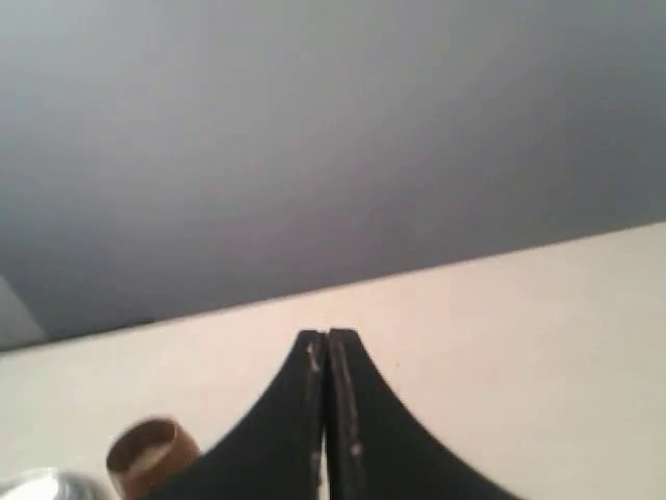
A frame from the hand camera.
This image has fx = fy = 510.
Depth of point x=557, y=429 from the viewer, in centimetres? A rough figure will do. 44 centimetres
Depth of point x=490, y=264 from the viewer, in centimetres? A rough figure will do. 68 centimetres
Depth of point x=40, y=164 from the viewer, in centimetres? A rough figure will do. 94 centimetres
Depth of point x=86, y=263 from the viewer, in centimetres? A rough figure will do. 105 centimetres
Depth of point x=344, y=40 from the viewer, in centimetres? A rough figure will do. 81 centimetres
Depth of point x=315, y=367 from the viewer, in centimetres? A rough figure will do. 10 centimetres
